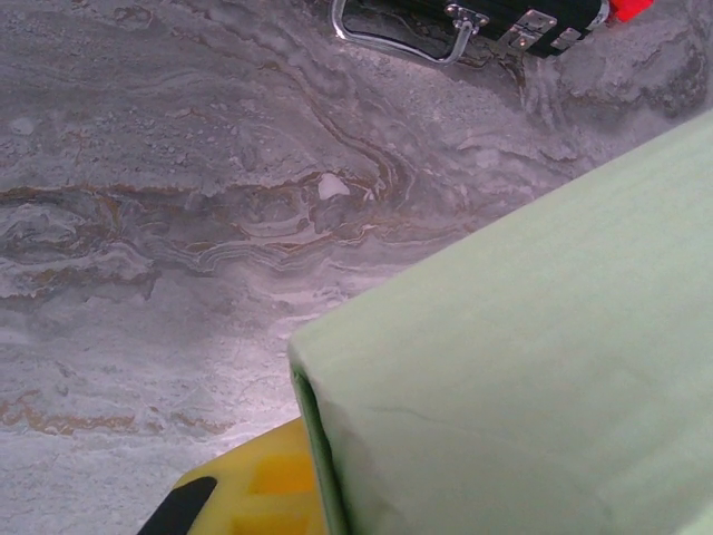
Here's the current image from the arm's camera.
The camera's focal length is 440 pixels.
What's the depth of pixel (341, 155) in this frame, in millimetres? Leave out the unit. 305
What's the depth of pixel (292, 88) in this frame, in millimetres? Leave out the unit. 298
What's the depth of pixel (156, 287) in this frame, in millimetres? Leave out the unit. 254
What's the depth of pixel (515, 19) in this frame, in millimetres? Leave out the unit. 323
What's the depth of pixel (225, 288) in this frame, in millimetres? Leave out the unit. 267
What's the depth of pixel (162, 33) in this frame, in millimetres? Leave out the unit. 273
